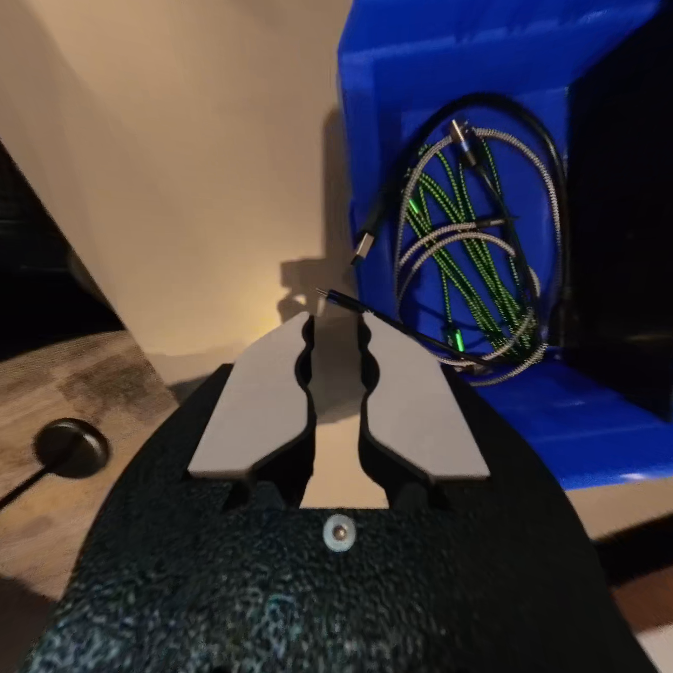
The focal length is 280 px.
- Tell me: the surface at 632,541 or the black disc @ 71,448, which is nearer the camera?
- The surface at 632,541 is closer to the camera.
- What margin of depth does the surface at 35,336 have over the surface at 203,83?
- My estimate is 10.4 centimetres.
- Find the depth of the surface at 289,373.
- Roughly 9.0 centimetres.
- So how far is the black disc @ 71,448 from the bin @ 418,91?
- Just about 139.4 centimetres.
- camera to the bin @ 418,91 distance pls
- The bin @ 418,91 sits about 15.7 centimetres away.
